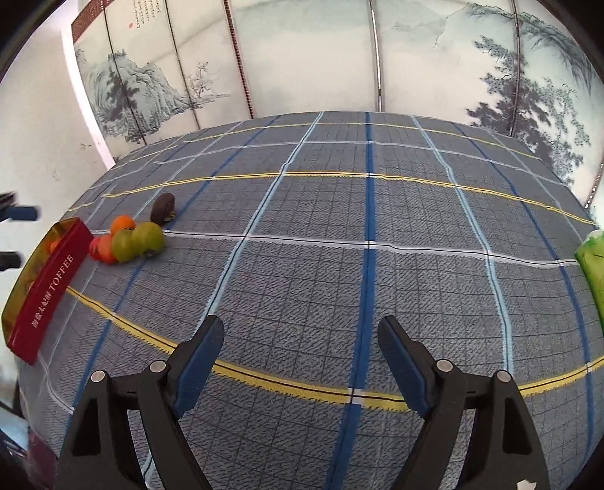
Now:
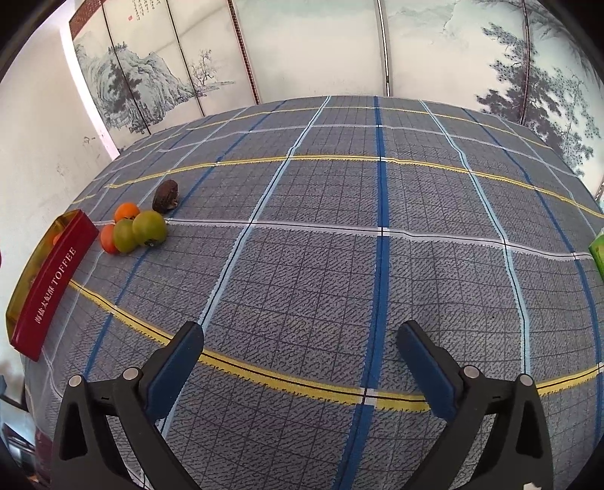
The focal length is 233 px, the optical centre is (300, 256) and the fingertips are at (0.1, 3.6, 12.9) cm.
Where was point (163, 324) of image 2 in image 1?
[162, 330]
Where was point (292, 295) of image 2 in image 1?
[284, 304]
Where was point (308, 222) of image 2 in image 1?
[299, 237]
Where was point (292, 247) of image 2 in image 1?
[284, 260]
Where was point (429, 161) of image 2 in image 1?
[416, 176]
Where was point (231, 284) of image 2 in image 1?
[227, 294]
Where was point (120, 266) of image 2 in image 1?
[118, 275]
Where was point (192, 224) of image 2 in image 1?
[189, 236]
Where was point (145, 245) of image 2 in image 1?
[143, 256]
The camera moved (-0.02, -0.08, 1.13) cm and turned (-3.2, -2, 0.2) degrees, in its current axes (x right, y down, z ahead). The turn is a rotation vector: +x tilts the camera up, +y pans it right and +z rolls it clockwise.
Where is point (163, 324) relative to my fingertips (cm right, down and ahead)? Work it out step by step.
In image 1: (162, 330)
Lens distortion: too large to triangulate
Depth ≈ 13.9 cm
Right of the camera ≈ -9.7 cm
Down from the camera ≈ 4.8 cm
From the fingertips = (right, down, depth) - fingertips = (-9.7, 4.8, 13.9) - (0.1, 3.6, 12.9) = (-9.8, 1.2, 1.0) cm
Between the fingers? no
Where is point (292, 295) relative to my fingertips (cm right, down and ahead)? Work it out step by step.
In image 1: (284, 304)
Lens distortion: small
With the camera's turn undone = (284, 304) rotated by (3.2, 2, -0.2) degrees = (292, 291)
Disparity in y = 291 - 295 = -4 px, too small to triangulate
Depth ≈ 13.9 cm
Right of the camera = (x - centre x) × depth / focal length = (292 - 300) × 13.9 / 233 = -0.5 cm
Down from the camera = (y - centre y) × depth / focal length = (295 - 256) × 13.9 / 233 = 2.3 cm
From the fingertips = (right, down, depth) - fingertips = (-0.5, 2.3, 13.9) - (0.1, 3.6, 12.9) = (-0.6, -1.3, 1.0) cm
Between the fingers? maybe
